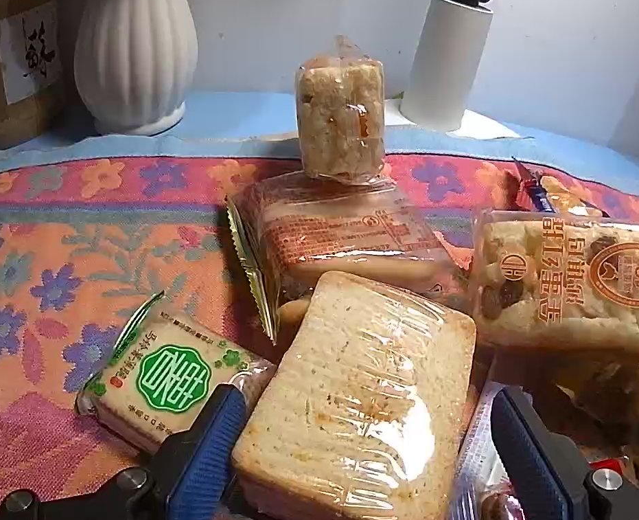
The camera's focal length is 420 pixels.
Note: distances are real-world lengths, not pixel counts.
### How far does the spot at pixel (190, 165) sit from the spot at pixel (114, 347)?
Measured in 3D, the distance from the spot at pixel (114, 347) to the spot at pixel (190, 165) is 11.7 cm.

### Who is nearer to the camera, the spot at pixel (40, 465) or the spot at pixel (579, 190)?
Checking the spot at pixel (40, 465) against the spot at pixel (579, 190), the one with less depth is the spot at pixel (40, 465).

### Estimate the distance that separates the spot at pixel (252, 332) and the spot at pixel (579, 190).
As the crow flies, the spot at pixel (252, 332) to the spot at pixel (579, 190) is 23.2 cm.

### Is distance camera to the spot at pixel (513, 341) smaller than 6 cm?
no

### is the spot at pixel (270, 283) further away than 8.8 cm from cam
yes

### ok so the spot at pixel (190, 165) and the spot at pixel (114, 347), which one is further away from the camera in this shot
When the spot at pixel (190, 165) and the spot at pixel (114, 347) are compared by camera distance, the farther is the spot at pixel (190, 165).

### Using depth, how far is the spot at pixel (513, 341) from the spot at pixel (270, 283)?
The Euclidean distance from the spot at pixel (513, 341) to the spot at pixel (270, 283) measures 8.8 cm.

